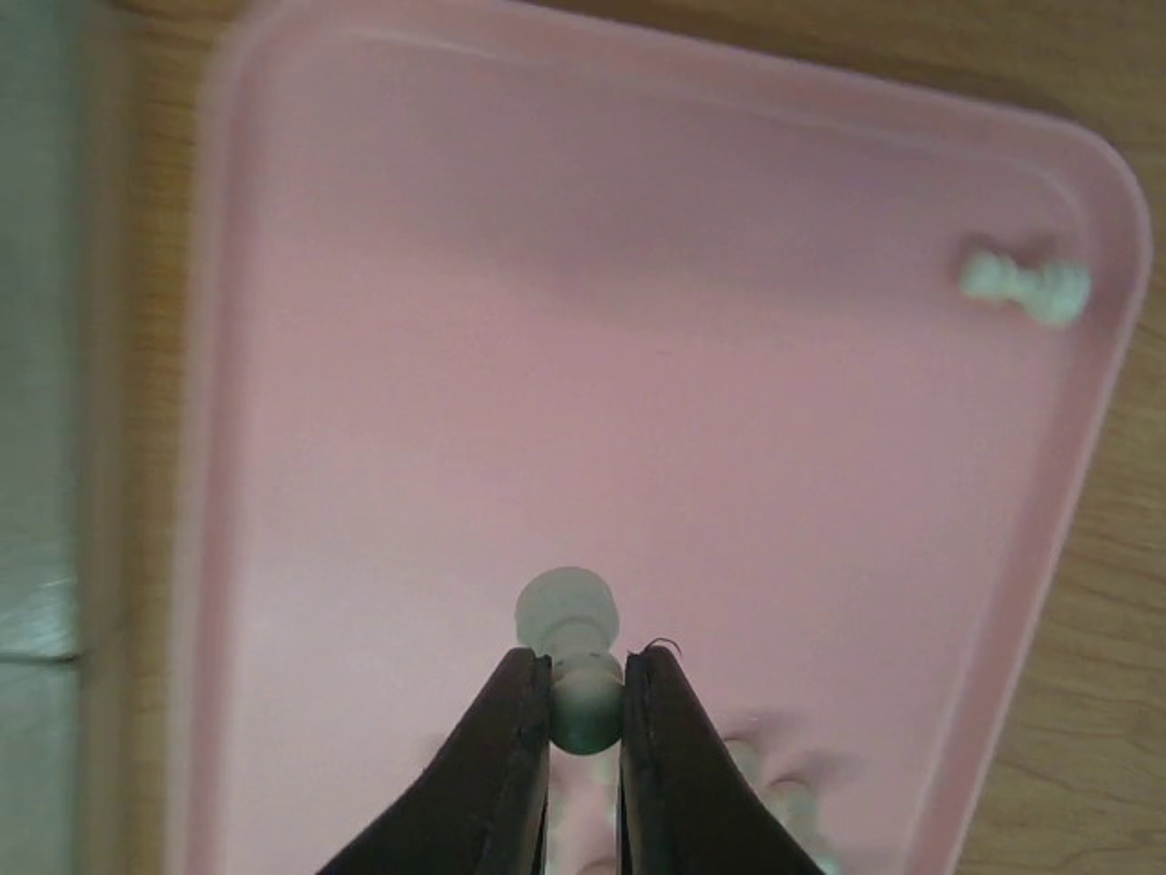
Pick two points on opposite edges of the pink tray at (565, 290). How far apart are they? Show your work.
Physical size ≈ 22.8 cm
Edge pixels: (191, 429), (1080, 478)
Size in the image = sqrt((1080 - 191)^2 + (478 - 429)^2) = 890 px
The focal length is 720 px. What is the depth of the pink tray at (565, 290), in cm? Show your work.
Depth = focal length * physical size / size in the image = 720 * 22.8 / 890 = 18.4 cm
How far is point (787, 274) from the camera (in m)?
0.176
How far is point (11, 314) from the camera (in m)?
0.144
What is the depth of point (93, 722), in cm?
17.3
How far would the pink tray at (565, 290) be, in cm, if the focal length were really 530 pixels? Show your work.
Depth = focal length * physical size / size in the image = 530 * 22.8 / 890 = 13.6 cm
